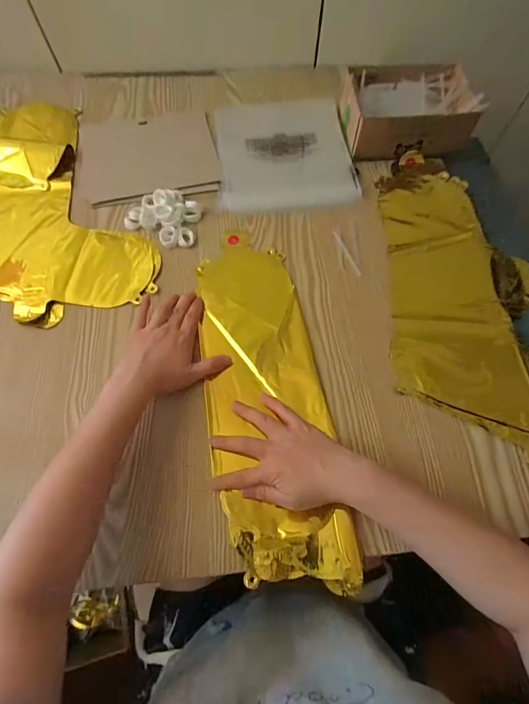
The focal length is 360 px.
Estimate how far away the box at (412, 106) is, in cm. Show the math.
Edges: (338, 110), (487, 106)
Actual size: about 23.5 cm
Size in the image = sqrt((487 - 338)^2 + (110 - 106)^2) = 149 px
Depth = focal length * actual size / size in the image = 360 * 23.5 / 149 = 56.8 cm
